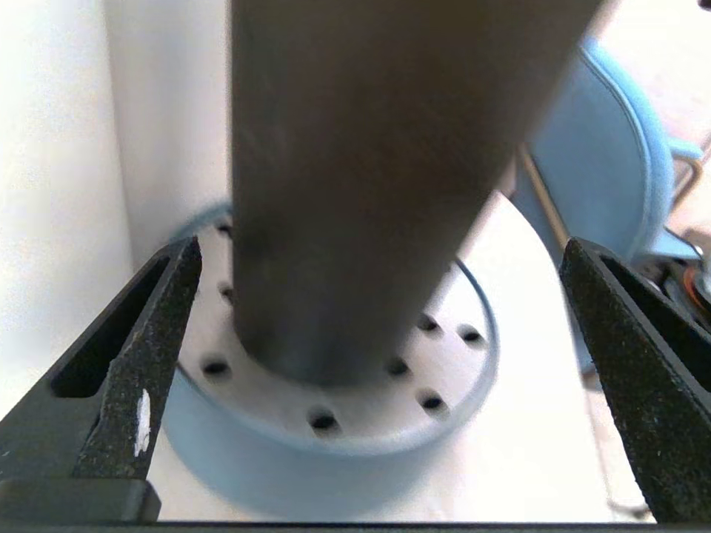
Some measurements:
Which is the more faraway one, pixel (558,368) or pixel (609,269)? That's pixel (558,368).
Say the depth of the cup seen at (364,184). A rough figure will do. Roughly 0.10 m.
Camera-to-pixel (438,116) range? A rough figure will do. I'd estimate 0.09 m.
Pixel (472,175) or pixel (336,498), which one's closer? Pixel (472,175) is closest.
